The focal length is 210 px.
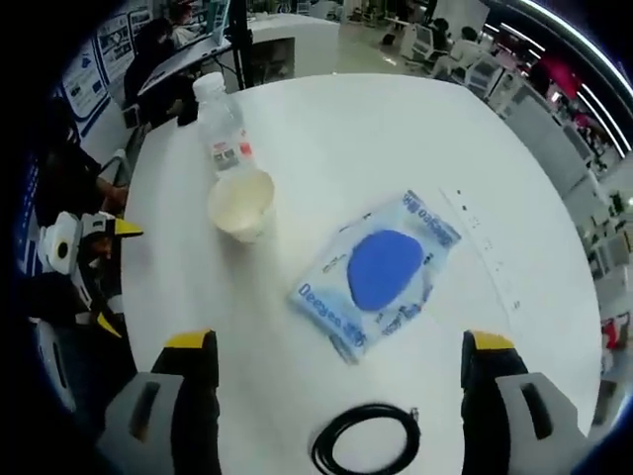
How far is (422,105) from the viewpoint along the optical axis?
439 millimetres

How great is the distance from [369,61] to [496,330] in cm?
342.7

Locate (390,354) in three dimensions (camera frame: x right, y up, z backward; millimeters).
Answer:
(60, -134, -217)

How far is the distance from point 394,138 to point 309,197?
0.700 ft

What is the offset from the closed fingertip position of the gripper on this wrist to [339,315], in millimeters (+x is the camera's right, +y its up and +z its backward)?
(-11, -23, -84)

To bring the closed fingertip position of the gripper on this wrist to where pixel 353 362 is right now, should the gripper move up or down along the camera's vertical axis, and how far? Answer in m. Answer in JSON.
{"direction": "down", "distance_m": 0.083}

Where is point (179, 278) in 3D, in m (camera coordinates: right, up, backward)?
(-0.216, -0.051, -0.220)

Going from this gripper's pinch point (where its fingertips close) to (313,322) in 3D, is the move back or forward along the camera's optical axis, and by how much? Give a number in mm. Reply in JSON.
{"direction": "forward", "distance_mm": 97}

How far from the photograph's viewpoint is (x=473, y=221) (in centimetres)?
30.6

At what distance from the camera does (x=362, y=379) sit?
203 mm

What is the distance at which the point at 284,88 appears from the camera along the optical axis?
40.5 centimetres

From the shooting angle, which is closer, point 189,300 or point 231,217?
point 231,217

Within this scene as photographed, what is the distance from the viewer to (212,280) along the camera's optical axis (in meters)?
0.227

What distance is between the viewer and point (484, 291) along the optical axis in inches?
10.22

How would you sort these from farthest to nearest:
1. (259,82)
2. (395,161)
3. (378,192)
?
(259,82)
(395,161)
(378,192)

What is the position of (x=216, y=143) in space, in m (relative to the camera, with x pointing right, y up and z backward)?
(-0.128, 0.100, -0.173)

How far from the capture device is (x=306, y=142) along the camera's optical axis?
32.8 centimetres

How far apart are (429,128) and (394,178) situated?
0.210m

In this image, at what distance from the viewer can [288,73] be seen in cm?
151.3

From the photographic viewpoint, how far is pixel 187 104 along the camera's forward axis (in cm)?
32.0

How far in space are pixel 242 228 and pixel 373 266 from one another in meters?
0.148

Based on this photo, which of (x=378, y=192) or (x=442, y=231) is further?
(x=378, y=192)

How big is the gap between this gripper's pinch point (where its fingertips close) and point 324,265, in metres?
0.106

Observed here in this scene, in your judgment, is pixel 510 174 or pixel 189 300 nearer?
pixel 189 300

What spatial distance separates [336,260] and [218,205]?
0.457 ft

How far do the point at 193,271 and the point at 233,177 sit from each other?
14.0 cm

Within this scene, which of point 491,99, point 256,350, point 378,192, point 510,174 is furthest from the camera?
point 491,99
